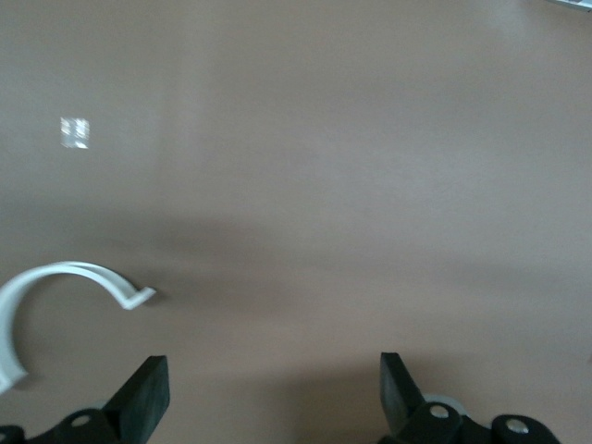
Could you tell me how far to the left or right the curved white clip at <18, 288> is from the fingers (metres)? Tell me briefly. It comes to 0.294 meters left.
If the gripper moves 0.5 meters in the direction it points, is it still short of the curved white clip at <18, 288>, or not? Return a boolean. false
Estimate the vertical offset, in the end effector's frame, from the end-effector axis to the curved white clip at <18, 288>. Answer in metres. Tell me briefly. The gripper should go 0.024 meters down.
